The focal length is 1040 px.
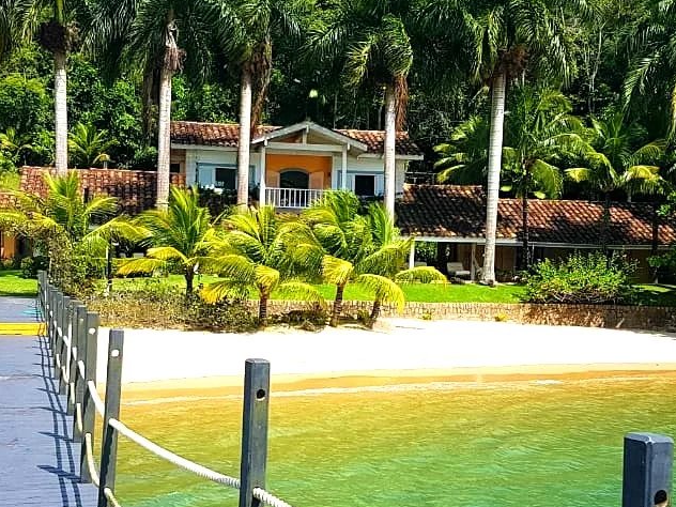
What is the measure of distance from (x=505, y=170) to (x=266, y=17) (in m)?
13.6

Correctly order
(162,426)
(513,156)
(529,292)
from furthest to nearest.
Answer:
1. (513,156)
2. (529,292)
3. (162,426)

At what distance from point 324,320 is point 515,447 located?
43.5 ft

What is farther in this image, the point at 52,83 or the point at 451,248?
the point at 52,83

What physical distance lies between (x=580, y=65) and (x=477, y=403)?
33.5 meters

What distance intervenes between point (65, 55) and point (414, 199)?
15018 millimetres

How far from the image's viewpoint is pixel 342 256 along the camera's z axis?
95.3 ft

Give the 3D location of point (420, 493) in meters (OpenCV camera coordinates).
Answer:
(1.05, 3.03, 13.03)

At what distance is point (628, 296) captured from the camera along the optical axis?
34926 millimetres

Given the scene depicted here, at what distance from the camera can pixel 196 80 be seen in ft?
130

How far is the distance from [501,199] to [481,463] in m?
31.3

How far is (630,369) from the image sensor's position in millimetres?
27347

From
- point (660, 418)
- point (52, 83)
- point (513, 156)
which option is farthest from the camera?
point (52, 83)

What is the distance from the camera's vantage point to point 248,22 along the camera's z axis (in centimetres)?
3588

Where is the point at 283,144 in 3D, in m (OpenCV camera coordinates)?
(-2.21, -4.42, 42.75)

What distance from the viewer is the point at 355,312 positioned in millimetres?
30166

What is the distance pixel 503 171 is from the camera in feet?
148

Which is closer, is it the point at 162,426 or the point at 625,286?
the point at 162,426

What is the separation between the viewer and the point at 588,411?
20500 mm

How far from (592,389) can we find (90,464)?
56.7 ft

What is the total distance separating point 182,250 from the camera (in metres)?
28.4

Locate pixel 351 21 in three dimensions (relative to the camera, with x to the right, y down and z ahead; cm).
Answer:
(48, -840, 3831)

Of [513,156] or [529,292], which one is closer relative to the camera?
[529,292]
